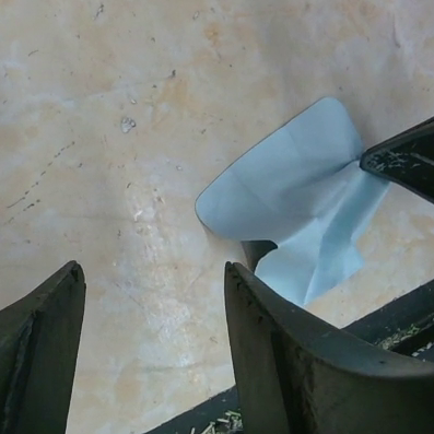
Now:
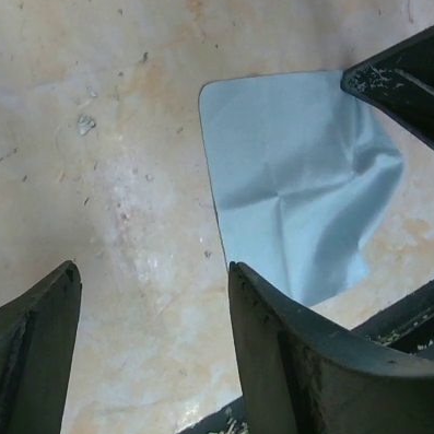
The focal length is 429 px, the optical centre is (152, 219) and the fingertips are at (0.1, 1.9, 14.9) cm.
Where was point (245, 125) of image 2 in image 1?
[256, 128]
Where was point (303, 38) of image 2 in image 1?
[302, 59]
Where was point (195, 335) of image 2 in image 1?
[222, 307]
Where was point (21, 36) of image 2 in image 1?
[78, 57]
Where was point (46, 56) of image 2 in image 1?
[97, 72]
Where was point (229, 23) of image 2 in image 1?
[239, 47]
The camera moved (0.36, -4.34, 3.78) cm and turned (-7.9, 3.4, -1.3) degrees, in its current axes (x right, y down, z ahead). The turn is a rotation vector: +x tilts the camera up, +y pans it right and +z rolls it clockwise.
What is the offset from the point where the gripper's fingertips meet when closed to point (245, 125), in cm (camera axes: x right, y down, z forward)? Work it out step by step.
Same point in image 1: (256, 128)
Lens distortion: small
Without the rotation = (256, 128) rotated by (7.9, -3.4, 1.3) degrees = (236, 68)
Shift in y = 68 - 125 = -57 px
Pixels from centre = 68 - 219 = -151 px
Depth = (focal length · move down - pixels from centre · move ahead) / shift = (429 · (-4.34) - (-151) · 3.78) / (-57) = (-1861.86 - (-570.78)) / (-57) = -1291.08 / (-57) = 22.7 cm
Right of the camera = (x - centre x) · depth / focal length = (245 - 152) · 22.7 / 429 = 4.9 cm
Down from the camera = (y - centre y) · depth / focal length = (125 - 219) · 22.7 / 429 = -5.0 cm
Offset = (right, down, depth) - fingertips = (4.9, -5.0, 22.7) - (0.1, 1.9, 14.9) = (4.8, -6.9, 7.8) cm
Between the fingers? no
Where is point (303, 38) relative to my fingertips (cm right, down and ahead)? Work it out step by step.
Same point in image 1: (302, 59)
Lens distortion: small
Without the rotation = (302, 59) rotated by (7.9, -3.4, 1.3) degrees = (287, -5)
Shift in y = -5 - 38 = -43 px
Pixels from centre = -5 - 219 = -224 px
Depth = (focal length · move down - pixels from centre · move ahead) / shift = (429 · (-4.34) - (-224) · 3.78) / (-43) = (-1861.86 - (-846.72)) / (-43) = -1015.14 / (-43) = 23.6 cm
Right of the camera ≈ 8.4 cm
Down from the camera ≈ -10.0 cm
Offset = (right, down, depth) - fingertips = (8.4, -10.0, 23.6) - (0.1, 1.9, 14.9) = (8.3, -11.9, 8.7) cm
Between the fingers? no
